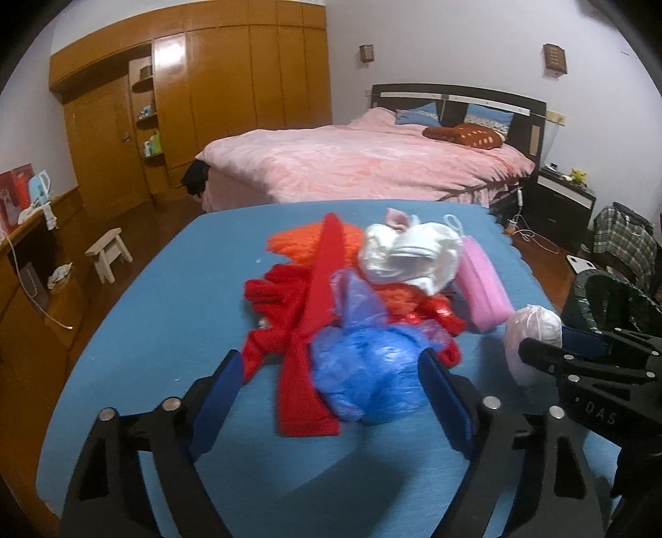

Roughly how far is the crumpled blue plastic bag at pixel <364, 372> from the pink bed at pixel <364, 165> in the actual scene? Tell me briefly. Estimated: 64.4 centimeters.
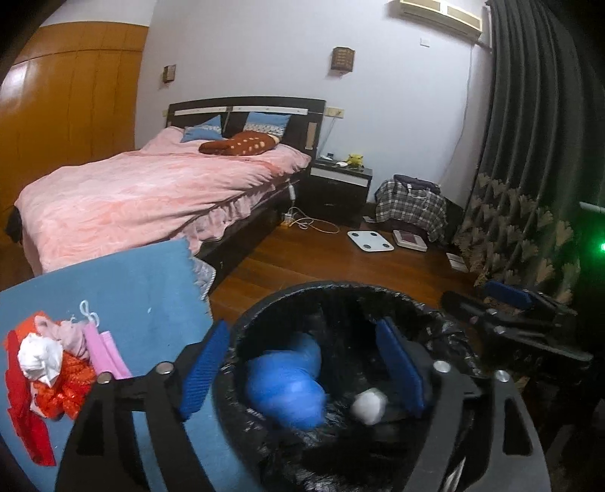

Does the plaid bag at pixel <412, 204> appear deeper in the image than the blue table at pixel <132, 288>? yes
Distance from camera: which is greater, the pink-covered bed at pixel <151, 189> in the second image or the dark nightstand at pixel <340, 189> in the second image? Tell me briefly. The dark nightstand, I'd say.
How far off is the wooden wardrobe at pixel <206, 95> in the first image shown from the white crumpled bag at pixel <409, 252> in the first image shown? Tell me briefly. They're about 310.2 centimeters apart.
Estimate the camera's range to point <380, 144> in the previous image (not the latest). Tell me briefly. About 96.2 centimeters.
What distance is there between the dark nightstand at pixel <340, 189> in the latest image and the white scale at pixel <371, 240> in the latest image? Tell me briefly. About 46.0 centimeters apart.
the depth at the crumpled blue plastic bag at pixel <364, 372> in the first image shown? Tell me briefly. Depth: 14.1 centimeters.
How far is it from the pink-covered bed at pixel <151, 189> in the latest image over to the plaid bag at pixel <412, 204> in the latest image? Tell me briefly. It's about 180.6 centimeters.
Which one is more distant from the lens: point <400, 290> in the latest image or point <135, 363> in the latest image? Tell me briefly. I think point <400, 290> in the latest image.
